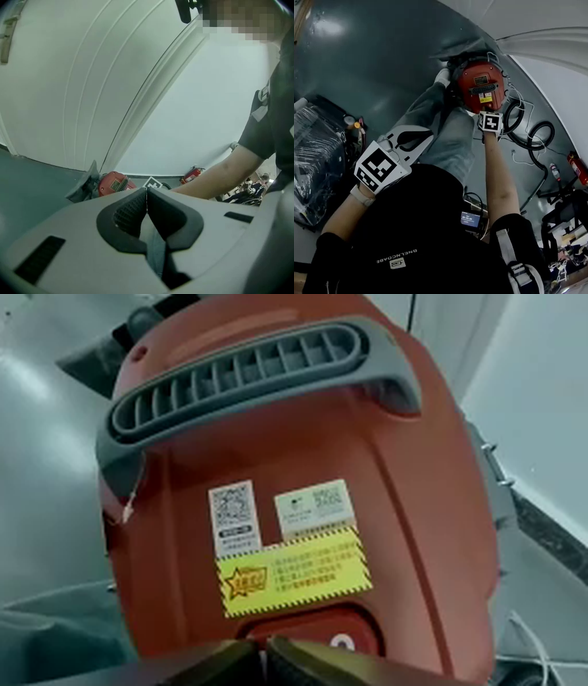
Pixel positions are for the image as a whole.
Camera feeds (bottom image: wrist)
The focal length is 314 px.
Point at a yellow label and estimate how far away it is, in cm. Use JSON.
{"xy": [292, 565], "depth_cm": 12.4}
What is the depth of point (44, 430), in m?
1.051
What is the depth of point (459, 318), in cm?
31.4
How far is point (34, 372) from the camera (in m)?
1.264
